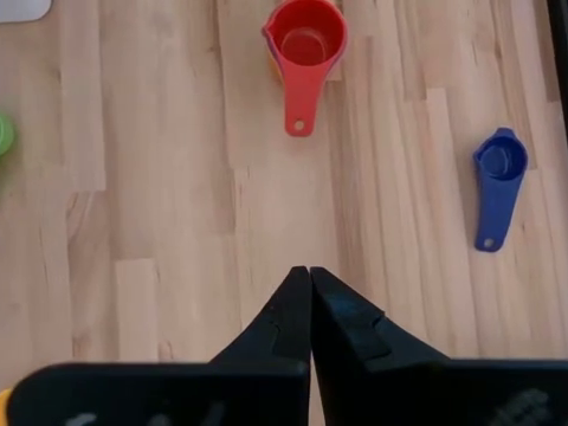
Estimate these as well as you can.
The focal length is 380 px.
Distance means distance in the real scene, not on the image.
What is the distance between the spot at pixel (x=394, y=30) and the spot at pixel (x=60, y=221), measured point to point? 438 millimetres.
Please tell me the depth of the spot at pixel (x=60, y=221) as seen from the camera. 420 millimetres.
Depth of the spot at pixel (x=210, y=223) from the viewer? 428 millimetres.
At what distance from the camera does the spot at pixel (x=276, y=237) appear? 430 millimetres.
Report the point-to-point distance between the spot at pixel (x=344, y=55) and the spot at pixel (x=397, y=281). 264 millimetres.
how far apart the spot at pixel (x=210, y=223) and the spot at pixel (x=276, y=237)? 75 millimetres.
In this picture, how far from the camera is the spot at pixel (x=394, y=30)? 456 millimetres.
